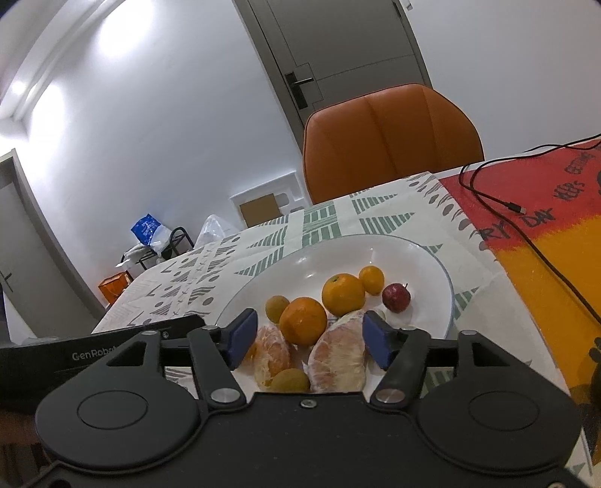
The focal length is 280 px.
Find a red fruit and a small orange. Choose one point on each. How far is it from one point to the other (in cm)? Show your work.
Red fruit: at (395, 295), depth ≈ 21.1 cm
Small orange: at (343, 292), depth ≈ 22.8 cm
Difference in the image plane ≈ 4.0 cm
Depth difference = 22.8 − 21.1 = 1.7 cm
Straight-line distance = √(difference in the image plane² + depth difference²) = √(4.0² + 1.7²) = 4.3 cm
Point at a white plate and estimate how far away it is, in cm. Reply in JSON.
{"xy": [301, 275], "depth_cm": 29.0}
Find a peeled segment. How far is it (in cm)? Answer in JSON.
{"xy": [337, 360], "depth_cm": 18.6}
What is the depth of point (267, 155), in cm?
162.7
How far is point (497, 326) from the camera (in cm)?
16.2
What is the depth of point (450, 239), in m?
0.264
